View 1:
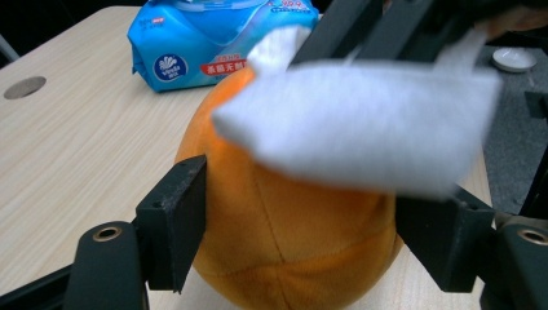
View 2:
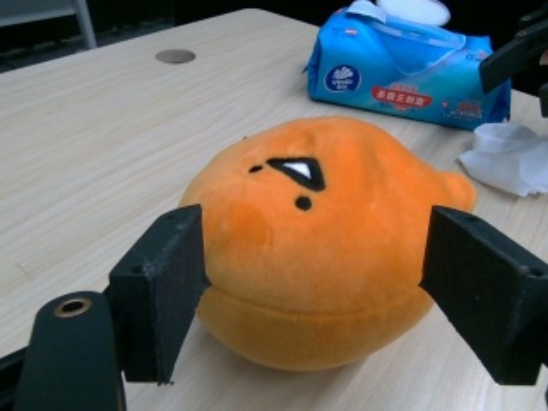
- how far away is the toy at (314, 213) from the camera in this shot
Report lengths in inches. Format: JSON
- {"estimate_in": 5.2}
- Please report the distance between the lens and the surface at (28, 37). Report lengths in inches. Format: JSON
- {"estimate_in": 71.8}
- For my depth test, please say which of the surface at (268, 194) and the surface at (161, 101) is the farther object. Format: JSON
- {"estimate": "surface at (161, 101)"}
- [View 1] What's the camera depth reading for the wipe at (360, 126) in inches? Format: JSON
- {"estimate_in": 1.9}
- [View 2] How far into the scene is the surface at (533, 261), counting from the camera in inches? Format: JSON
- {"estimate_in": 2.7}
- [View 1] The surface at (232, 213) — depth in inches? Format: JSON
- {"estimate_in": 3.2}
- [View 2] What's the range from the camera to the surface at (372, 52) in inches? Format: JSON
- {"estimate_in": 14.1}
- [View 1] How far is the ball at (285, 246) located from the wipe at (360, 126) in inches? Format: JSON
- {"estimate_in": 1.7}
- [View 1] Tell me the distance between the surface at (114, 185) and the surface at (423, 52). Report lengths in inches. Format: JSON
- {"estimate_in": 9.7}
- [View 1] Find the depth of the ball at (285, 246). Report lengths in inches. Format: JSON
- {"estimate_in": 3.1}
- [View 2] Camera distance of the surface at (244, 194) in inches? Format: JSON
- {"estimate_in": 5.1}
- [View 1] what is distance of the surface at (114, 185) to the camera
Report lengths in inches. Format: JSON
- {"estimate_in": 9.3}
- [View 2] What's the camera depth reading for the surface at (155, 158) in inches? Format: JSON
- {"estimate_in": 12.2}
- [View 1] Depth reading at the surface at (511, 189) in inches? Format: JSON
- {"estimate_in": 34.6}
